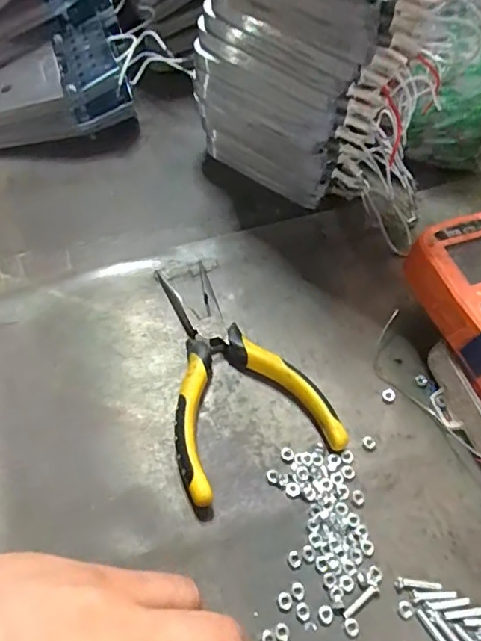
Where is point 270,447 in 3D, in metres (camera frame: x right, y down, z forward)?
(0.017, 0.072, 0.292)

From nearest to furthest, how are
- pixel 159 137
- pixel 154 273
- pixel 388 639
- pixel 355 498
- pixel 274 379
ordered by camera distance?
pixel 388 639
pixel 355 498
pixel 274 379
pixel 154 273
pixel 159 137

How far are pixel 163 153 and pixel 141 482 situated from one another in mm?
261

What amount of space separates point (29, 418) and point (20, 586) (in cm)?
12.9

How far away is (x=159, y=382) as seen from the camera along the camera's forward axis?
0.305 metres

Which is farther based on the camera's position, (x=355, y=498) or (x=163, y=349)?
(x=163, y=349)

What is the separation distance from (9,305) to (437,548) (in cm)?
28.5

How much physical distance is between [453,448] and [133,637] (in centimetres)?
20.9

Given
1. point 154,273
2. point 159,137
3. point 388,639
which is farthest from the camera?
point 159,137

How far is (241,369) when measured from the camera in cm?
31.4

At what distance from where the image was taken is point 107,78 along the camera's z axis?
1.211ft

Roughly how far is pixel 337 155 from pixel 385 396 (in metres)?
0.167

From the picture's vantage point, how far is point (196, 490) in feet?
0.845

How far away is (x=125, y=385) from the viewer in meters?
0.302

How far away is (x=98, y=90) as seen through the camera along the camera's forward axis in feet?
1.229

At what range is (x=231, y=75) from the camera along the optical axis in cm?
33.7

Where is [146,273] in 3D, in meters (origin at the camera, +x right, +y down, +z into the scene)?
(-0.063, -0.031, 0.341)

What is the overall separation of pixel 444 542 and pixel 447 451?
50 millimetres

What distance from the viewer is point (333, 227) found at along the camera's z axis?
0.370 metres

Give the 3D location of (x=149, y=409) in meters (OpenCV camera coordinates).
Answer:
(-0.053, 0.051, 0.296)

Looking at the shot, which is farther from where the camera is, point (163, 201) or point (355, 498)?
point (163, 201)

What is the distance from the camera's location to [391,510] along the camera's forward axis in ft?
0.909

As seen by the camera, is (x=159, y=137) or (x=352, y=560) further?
(x=159, y=137)
